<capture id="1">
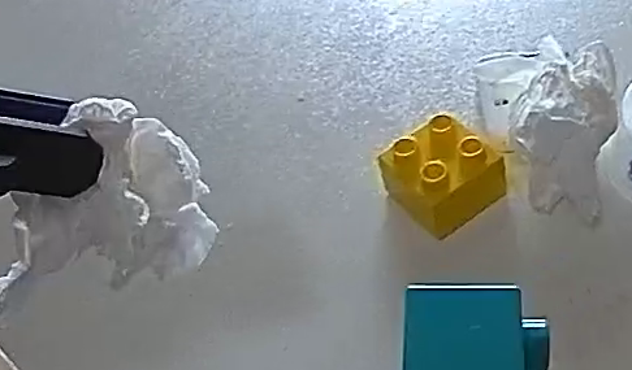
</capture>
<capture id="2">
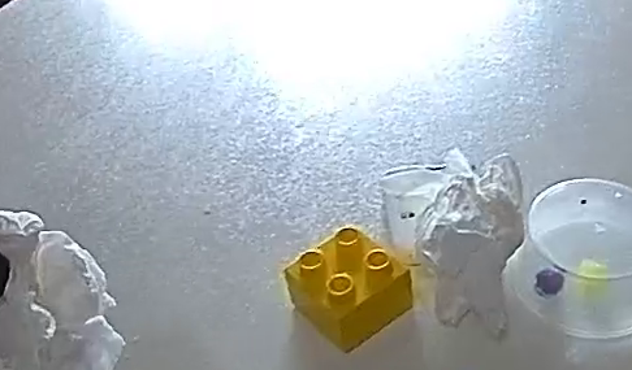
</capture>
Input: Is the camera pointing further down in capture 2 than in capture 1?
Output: No.
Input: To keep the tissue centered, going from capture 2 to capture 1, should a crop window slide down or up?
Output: Up.
